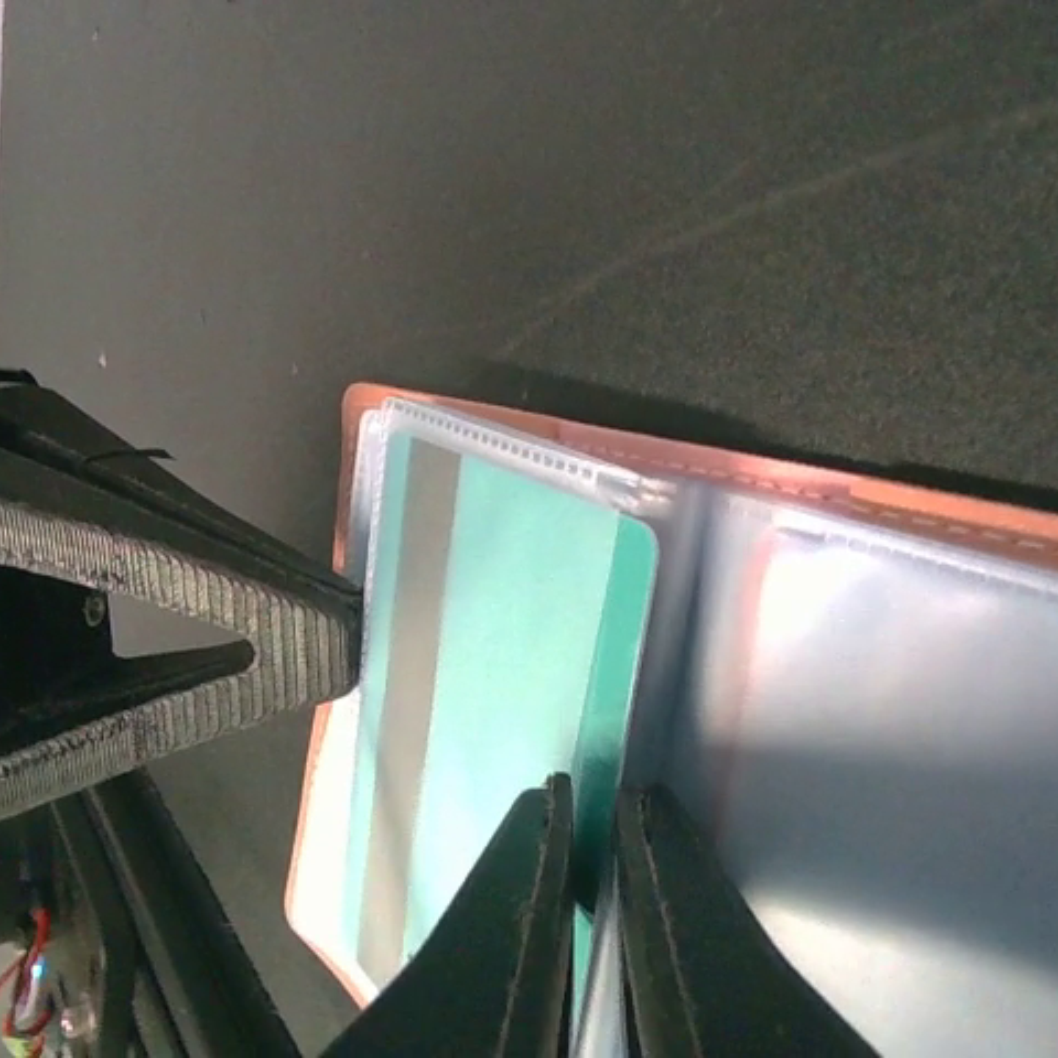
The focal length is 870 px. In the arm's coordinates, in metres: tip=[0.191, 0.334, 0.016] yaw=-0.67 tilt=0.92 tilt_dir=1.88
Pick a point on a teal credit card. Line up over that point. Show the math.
Teal credit card: at (508, 583)
Spot straight below the gripper: (595, 832)
Offset right in the image ≈ -0.018 m
Offset up in the image ≈ 0.027 m
Image right, in the arm's axes = (cos(yaw), sin(yaw)) = (cos(-0.67), sin(-0.67)) = (0.784, -0.621)
Image up, in the arm's axes = (-sin(yaw), cos(yaw)) = (0.621, 0.784)
Move = offset right · image right + offset up · image up = -0.018 · (0.784, -0.621) + 0.027 · (0.621, 0.784) = (0.003, 0.032) m
Goal = tip + move = (0.191, 0.334) + (0.003, 0.032) = (0.194, 0.366) m
Length of the move = √(0.003² + 0.032²) = 0.032 m
Lined up already (within 0.02 m)? 0.032 ≥ 0.02, so no
